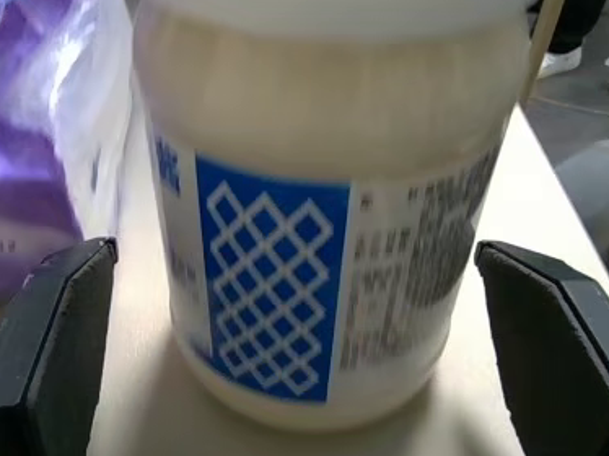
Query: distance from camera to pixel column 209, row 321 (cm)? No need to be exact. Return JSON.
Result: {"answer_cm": 11}
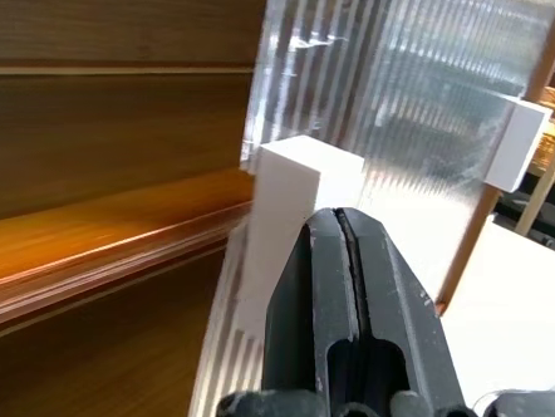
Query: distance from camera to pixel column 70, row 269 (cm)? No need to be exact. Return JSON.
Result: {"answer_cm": 18}
